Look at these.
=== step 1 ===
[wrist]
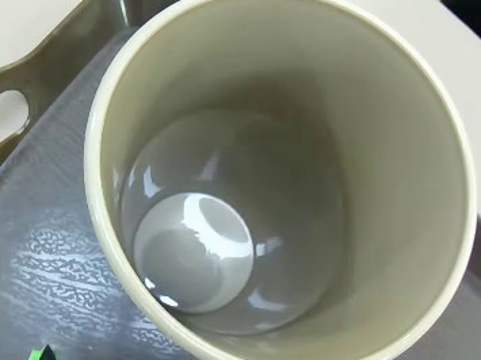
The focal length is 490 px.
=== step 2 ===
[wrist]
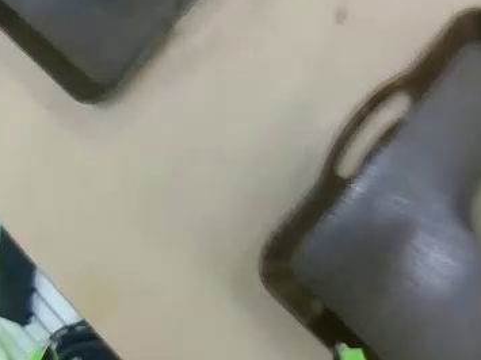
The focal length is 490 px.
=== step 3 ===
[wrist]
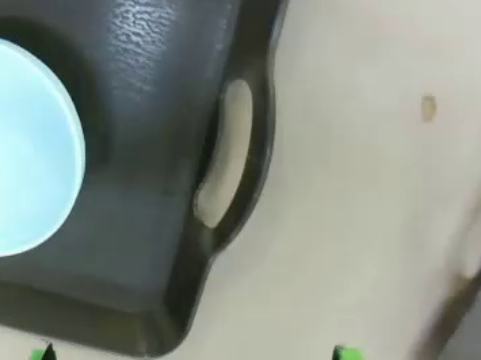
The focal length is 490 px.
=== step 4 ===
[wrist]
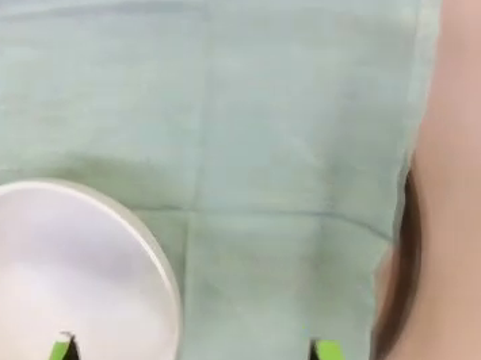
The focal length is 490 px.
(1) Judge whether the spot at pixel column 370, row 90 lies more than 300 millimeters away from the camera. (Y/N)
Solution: N
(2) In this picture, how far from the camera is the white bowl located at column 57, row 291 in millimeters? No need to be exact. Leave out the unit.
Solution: 225
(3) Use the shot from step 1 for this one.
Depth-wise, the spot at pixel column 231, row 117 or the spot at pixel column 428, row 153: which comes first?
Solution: spot at pixel column 428, row 153
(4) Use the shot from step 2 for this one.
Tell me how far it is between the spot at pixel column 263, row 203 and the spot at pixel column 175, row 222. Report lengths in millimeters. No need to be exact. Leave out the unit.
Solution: 78
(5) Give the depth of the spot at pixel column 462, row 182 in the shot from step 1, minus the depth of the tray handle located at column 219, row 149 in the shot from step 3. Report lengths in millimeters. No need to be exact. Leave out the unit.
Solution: -158
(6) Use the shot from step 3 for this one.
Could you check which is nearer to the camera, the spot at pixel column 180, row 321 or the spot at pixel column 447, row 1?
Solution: spot at pixel column 447, row 1
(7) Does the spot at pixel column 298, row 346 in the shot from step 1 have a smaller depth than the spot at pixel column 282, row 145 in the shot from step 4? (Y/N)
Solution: Y
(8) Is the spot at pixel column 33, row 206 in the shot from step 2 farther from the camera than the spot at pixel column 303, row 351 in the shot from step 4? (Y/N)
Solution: Y
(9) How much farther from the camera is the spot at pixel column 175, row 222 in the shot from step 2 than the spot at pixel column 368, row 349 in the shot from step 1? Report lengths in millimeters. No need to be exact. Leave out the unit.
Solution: 320
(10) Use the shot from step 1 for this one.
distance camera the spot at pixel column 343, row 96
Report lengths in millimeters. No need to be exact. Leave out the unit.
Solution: 138
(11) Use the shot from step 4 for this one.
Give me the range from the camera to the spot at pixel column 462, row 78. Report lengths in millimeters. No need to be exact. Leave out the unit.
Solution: 214
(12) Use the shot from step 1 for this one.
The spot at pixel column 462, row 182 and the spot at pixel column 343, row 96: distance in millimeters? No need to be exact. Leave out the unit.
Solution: 44
